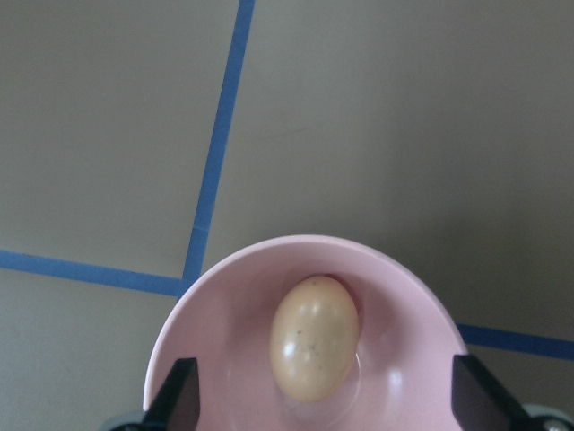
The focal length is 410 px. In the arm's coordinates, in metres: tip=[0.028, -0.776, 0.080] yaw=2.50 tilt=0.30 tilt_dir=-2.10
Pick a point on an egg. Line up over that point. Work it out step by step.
Egg: at (314, 337)
Where the gripper would land: (318, 354)
Offset right in the image ≈ -0.002 m
Offset up in the image ≈ 0.008 m
Image right, in the arm's axes = (cos(yaw), sin(yaw)) = (cos(2.50), sin(2.50)) = (-0.801, 0.598)
Image up, in the arm's axes = (-sin(yaw), cos(yaw)) = (-0.598, -0.801)
Move = offset right × image right + offset up × image up = -0.002 × (-0.801, 0.598) + 0.008 × (-0.598, -0.801) = (-0.003, -0.008) m
New position = tip + move = (0.028, -0.776) + (-0.003, -0.008) = (0.025, -0.784) m
Length of the move = √((-0.003)² + (-0.008)²) = 0.009 m
Lined up before moving (within 0.02 m)? 0.009 < 0.02, so yes
